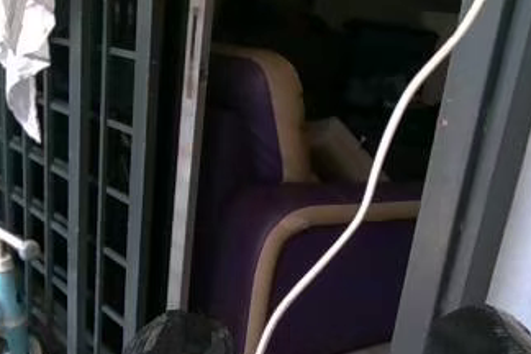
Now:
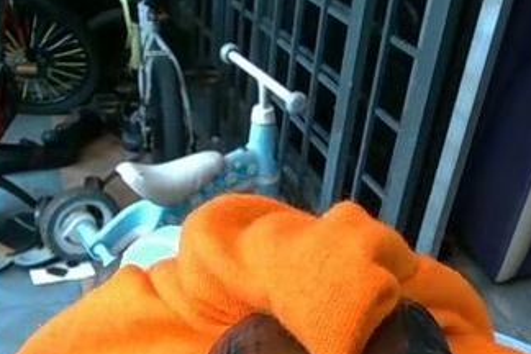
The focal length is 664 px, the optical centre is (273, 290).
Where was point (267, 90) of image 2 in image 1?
[1, 241]
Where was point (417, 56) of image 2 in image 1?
[129, 202]
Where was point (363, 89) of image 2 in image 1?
[89, 232]
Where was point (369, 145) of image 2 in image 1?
[103, 280]
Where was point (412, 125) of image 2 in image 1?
[134, 259]
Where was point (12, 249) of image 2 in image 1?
out of view
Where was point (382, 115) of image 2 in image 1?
[110, 253]
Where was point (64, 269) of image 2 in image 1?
out of view
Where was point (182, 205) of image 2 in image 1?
out of view
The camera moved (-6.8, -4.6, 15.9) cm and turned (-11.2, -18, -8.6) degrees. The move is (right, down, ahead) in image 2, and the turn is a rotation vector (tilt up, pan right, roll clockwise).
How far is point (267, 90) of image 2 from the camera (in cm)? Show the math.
Same point in image 1: (1, 241)
Lens distortion: small
With the camera's turn undone = (1, 241) rotated by (11.2, 18, 8.6) degrees = (237, 91)
Parallax in x = 237 - 267 = -30 px
Pixels from centre = 237 - 273 = -36 px
Depth = (focal length * move right - pixels from centre * move ahead) / parallax = (664 * (-6.8) - (-36) * 15.9) / (-30) = (-4515.2 - (-572.4)) / (-30) = -3942.8 / (-30) = 131.4 cm
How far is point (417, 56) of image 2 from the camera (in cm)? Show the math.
Same point in image 1: (129, 202)
Lens distortion: small
With the camera's turn undone = (129, 202) rotated by (11.2, 18, 8.6) degrees = (363, 61)
Parallax in x = 363 - 417 = -54 px
Pixels from centre = 363 - 273 = 90 px
Depth = (focal length * move right - pixels from centre * move ahead) / parallax = (664 * (-6.8) - 90 * 15.9) / (-54) = (-4515.2 - 1431) / (-54) = -5946.2 / (-54) = 110.1 cm
